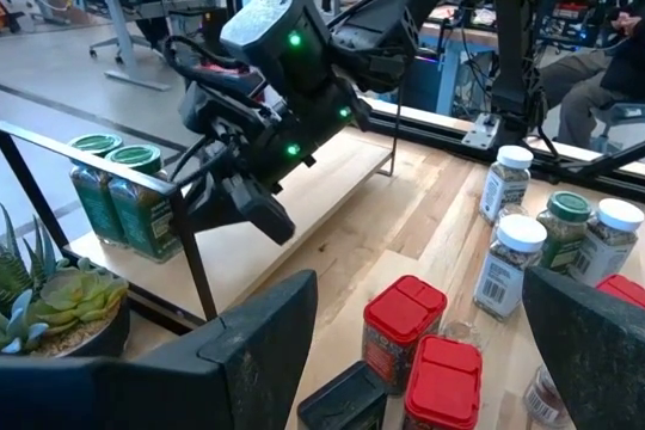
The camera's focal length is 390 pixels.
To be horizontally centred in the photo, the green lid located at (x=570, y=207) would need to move left.
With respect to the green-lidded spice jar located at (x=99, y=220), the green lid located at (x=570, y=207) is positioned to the right in the frame.
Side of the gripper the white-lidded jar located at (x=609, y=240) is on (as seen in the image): right
